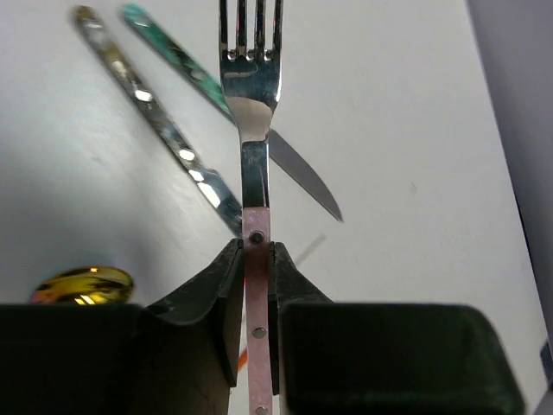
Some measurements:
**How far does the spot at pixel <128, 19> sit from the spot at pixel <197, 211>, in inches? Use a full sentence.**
As the crow flies, the spot at pixel <197, 211> to the spot at pixel <128, 19> is 5.2 inches.

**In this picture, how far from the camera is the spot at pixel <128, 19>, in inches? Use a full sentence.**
The distance between the lens and the spot at pixel <128, 19> is 8.2 inches.

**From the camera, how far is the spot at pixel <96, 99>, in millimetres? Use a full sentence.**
The spot at pixel <96, 99> sits 210 millimetres from the camera.

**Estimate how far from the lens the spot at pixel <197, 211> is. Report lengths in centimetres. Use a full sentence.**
Along the camera's viewing axis, the spot at pixel <197, 211> is 25.2 centimetres out.

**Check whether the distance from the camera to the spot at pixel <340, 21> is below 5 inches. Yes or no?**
No.

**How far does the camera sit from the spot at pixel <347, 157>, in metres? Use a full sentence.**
The camera is separated from the spot at pixel <347, 157> by 0.316 metres.

